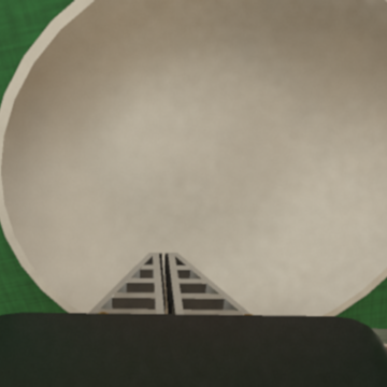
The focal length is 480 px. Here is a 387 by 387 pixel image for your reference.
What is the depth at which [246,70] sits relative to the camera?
0.535ft

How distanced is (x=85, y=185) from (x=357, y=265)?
0.102 m

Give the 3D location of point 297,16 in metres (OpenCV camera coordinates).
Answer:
(0.030, -0.052, 0.147)

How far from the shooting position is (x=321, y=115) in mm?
173

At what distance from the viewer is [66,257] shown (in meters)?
0.171

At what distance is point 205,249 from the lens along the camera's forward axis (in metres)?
0.196

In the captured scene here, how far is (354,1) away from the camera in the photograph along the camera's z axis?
0.445 feet

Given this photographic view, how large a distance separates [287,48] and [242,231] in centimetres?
7.3

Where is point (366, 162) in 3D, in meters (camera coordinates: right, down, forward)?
(0.059, -0.011, 0.175)

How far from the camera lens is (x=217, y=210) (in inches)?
7.46

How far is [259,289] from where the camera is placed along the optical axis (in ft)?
0.638

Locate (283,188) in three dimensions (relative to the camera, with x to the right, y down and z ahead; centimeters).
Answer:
(3.3, -0.2, 18.8)

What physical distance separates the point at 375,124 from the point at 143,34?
0.081m

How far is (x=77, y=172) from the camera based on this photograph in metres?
0.168

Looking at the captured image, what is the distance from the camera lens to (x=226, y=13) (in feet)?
0.480
